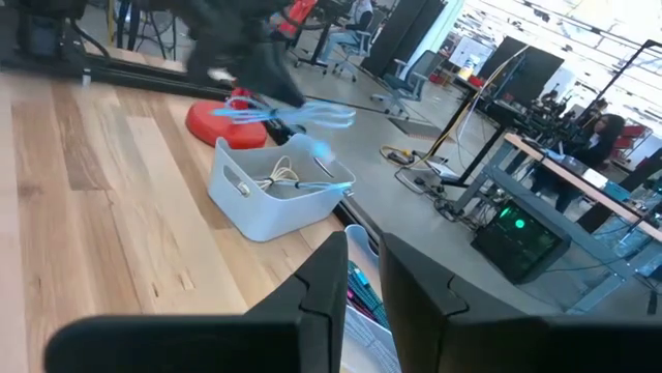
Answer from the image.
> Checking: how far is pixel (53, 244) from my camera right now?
about 32.2cm
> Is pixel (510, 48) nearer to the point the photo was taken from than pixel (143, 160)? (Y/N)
N
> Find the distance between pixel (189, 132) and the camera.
about 59.2cm
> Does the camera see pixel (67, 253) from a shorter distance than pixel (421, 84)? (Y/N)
Y
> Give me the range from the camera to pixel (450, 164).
about 400.6cm
